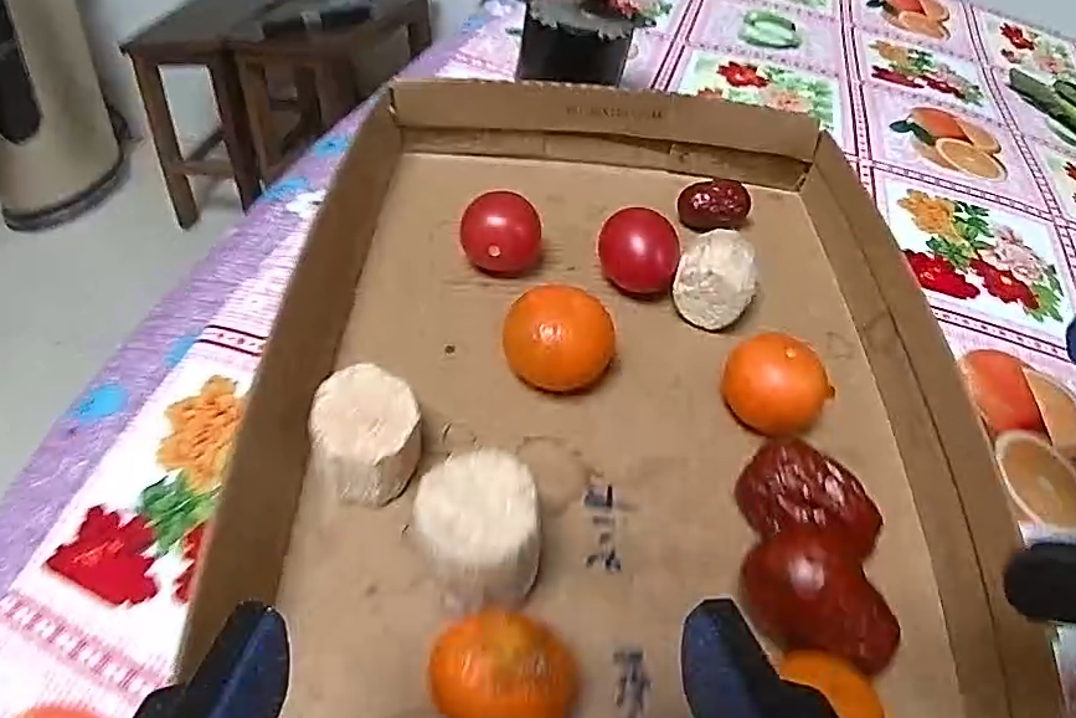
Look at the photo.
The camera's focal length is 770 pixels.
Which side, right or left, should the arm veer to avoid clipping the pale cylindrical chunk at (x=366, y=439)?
right
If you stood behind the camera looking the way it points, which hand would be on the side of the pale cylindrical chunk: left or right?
left
